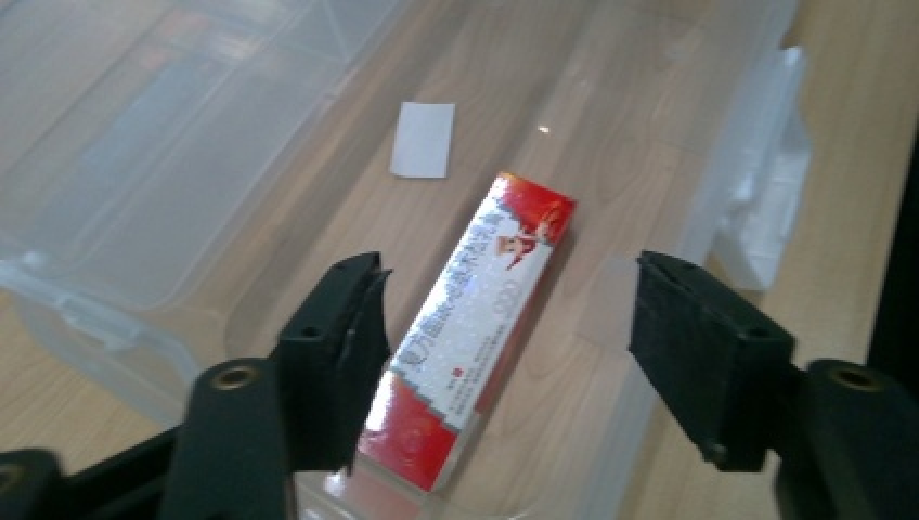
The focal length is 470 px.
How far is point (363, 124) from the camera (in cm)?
28.0
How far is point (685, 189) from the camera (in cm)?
24.3
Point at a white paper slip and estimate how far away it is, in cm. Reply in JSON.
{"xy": [425, 120], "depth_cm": 27.3}
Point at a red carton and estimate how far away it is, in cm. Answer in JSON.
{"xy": [441, 375], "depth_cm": 19.2}
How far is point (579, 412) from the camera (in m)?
0.206
